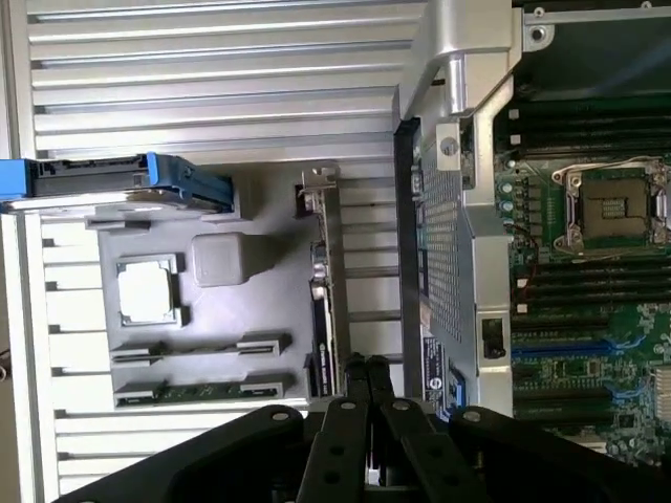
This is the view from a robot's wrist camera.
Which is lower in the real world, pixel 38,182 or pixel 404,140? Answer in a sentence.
Pixel 404,140 is lower.
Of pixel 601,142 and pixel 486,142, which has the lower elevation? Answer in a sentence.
It's pixel 601,142.
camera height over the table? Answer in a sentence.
The camera is at 36.4 cm.
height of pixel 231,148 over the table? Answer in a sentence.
It's 0.0 cm up.
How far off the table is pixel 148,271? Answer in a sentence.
Its height is 1.8 cm.
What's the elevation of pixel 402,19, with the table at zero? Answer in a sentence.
Its height is 0.0 cm.
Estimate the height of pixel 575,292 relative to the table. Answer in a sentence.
Its height is 1.7 cm.
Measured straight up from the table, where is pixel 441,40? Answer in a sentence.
Its height is 16.2 cm.
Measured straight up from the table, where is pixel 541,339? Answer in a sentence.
It's 1.5 cm up.
